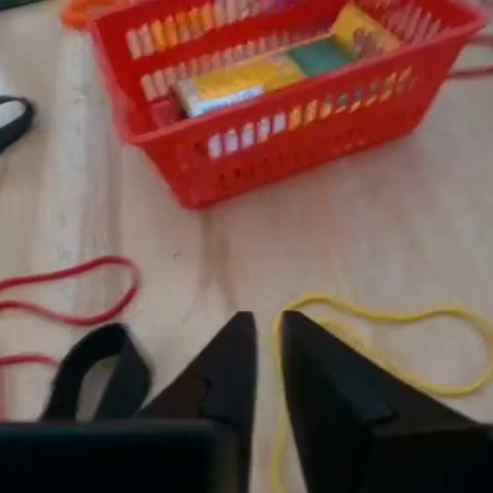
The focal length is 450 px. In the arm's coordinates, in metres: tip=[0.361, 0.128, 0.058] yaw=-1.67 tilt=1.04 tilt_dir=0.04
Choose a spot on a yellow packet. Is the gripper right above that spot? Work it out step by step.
Yellow packet: at (253, 77)
Going straight down, the gripper lands at: (289, 409)
Gap right in the image ~ -0.003 m
Gap up in the image ~ 0.175 m
Image right, in the arm's axes = (cos(yaw), sin(yaw)) = (cos(-1.67), sin(-1.67)) = (-0.099, -0.995)
Image up, in the arm's axes = (-sin(yaw), cos(yaw)) = (0.995, -0.099)
Move = gap right * image right + gap up * image up = -0.003 * (-0.099, -0.995) + 0.175 * (0.995, -0.099) = (0.174, -0.014) m
Goal = tip + move = (0.361, 0.128) + (0.174, -0.014) = (0.535, 0.114) m
Length of the move = sqrt(0.174**2 + (-0.014)**2) = 0.175 m
Lined up (within 0.02 m)? 0.175 >= 0.02, so no
